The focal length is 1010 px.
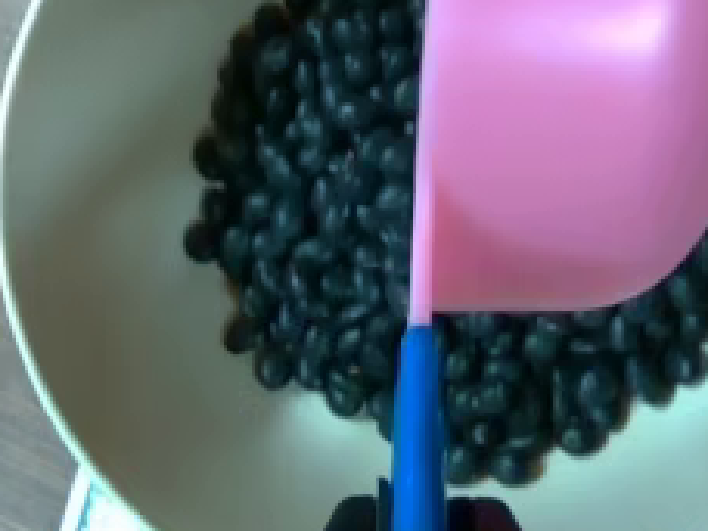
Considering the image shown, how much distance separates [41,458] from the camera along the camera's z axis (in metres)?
0.314

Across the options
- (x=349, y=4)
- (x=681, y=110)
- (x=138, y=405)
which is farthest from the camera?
(x=349, y=4)

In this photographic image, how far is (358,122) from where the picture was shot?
0.222 meters

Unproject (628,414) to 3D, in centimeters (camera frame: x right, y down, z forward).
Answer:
(6.0, 3.2, 21.7)

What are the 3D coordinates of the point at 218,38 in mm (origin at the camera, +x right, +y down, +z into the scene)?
(-32, -55, 242)

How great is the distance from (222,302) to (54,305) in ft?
0.154

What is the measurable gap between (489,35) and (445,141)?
0.037 ft

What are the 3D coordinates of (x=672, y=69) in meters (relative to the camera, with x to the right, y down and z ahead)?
(0.032, -0.019, 0.097)

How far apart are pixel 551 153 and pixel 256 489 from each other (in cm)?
13.1

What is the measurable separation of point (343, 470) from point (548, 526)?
0.161ft

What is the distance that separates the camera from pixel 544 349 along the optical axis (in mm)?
217

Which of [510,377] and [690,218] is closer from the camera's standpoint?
[690,218]

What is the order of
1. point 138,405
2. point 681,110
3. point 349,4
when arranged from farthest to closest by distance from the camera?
point 349,4 > point 138,405 > point 681,110

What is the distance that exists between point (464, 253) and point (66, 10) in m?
0.134

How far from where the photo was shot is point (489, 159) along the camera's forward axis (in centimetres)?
10.1

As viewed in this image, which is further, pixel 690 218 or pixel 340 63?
pixel 340 63

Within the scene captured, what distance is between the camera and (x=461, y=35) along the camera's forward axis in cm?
9.8

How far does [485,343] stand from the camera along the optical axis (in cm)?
22.1

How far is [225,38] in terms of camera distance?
9.53 inches

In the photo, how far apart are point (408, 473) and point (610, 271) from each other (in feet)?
0.112

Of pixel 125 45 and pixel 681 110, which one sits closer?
pixel 681 110

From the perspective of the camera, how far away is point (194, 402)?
0.731 ft

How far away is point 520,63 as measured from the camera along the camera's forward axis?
0.098 m
